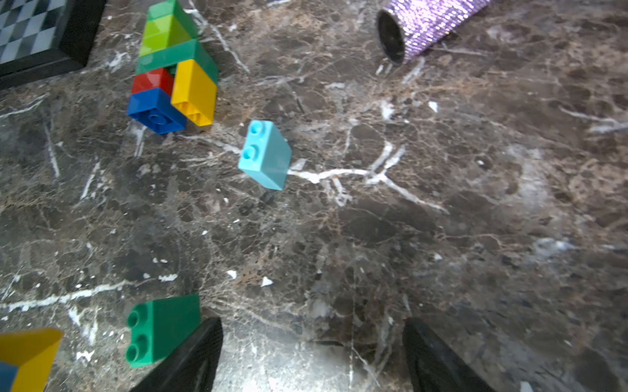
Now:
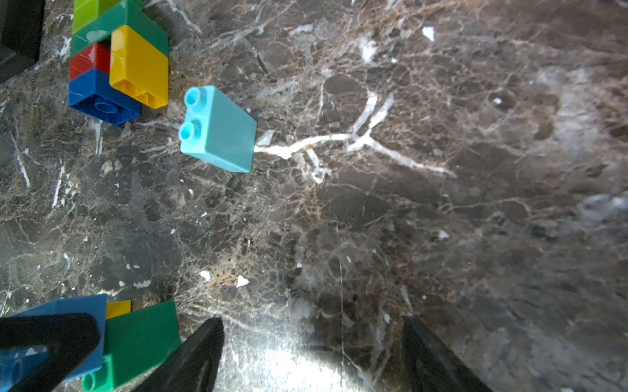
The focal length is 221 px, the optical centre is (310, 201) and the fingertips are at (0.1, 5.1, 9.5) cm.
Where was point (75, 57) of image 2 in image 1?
[139, 75]
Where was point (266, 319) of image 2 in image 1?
[286, 316]
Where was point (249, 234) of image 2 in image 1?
[277, 242]
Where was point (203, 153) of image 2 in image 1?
[258, 171]
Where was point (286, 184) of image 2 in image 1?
[313, 203]
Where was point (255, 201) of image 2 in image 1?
[285, 214]
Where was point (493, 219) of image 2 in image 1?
[475, 248]
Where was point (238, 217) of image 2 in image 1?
[268, 226]
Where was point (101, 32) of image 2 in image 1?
[167, 60]
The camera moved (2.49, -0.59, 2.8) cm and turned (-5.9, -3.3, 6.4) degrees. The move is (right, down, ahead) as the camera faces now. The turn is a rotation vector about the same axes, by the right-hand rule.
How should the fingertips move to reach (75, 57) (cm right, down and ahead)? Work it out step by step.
Same point in image 1: (139, 75)
Lens distortion: small
Corrected for the turn = (139, 75) rotated by (5.9, 3.3, -6.4) degrees = (135, 70)
Parallax in x = 135 − 75 = 60 px
Pixels from centre = 135 − 310 = -175 px
Depth = (focal length × move right − pixels from centre × move ahead) / parallax = (221 × 2.49 − (-175) × 2.8) / 60 = (550.29 − (-490)) / 60 = 1040.29 / 60 = 17.3 cm
Right of the camera ≈ -18.5 cm
Down from the camera ≈ -10.6 cm
Offset = (right, down, depth) − fingertips = (-18.5, -10.6, 17.3) − (0.1, 5.1, 9.5) = (-18.6, -15.7, 7.8) cm
Between the fingers? no
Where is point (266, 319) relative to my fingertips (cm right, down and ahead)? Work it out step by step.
Same point in image 1: (286, 316)
Lens distortion: small
Corrected for the turn = (286, 316) rotated by (5.9, 3.3, -6.4) degrees = (311, 289)
Parallax in x = 311 − 266 = 45 px
Pixels from centre = 311 − 310 = 1 px
Depth = (focal length × move right − pixels from centre × move ahead) / parallax = (221 × 2.49 − 1 × 2.8) / 45 = (550.29 − 2.8) / 45 = 547.49 / 45 = 12.2 cm
Right of the camera ≈ -2.4 cm
Down from the camera ≈ 6.1 cm
Offset = (right, down, depth) − fingertips = (-2.4, 6.1, 12.2) − (0.1, 5.1, 9.5) = (-2.5, 1.0, 2.7) cm
Between the fingers? no
